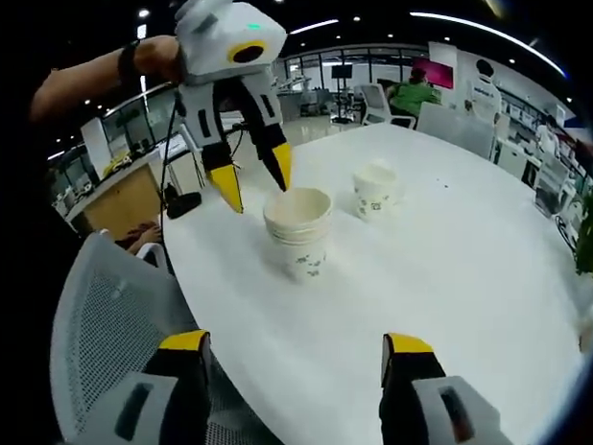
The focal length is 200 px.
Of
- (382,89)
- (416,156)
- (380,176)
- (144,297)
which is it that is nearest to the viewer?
(144,297)

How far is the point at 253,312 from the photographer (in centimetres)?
23.4

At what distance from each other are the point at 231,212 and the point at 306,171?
23.1 centimetres

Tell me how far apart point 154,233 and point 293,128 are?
3716 millimetres

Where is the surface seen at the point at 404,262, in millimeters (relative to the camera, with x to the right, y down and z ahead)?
(162, 57, 266)

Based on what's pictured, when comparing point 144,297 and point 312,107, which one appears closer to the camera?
point 144,297

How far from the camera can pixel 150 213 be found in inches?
57.33

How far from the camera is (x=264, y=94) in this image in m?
0.16

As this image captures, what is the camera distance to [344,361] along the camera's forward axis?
0.17 metres

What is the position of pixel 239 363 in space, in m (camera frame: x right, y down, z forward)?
(-0.065, 0.159, 0.181)

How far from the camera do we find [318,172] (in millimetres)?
518

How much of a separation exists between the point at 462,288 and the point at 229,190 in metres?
0.33

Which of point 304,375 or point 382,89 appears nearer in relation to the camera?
point 304,375

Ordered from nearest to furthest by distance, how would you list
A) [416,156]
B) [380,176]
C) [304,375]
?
[304,375], [380,176], [416,156]

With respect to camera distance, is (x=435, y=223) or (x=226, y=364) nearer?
(x=226, y=364)

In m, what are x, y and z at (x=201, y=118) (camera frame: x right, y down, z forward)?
(-0.078, -0.089, 0.139)

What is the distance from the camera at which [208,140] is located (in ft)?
0.48

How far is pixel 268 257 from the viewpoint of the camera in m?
0.30

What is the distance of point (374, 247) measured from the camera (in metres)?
0.30

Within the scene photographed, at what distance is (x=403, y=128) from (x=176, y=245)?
1.15 metres

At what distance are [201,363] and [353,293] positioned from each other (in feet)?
0.69

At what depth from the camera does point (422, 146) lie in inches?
26.69

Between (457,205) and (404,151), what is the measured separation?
345 mm
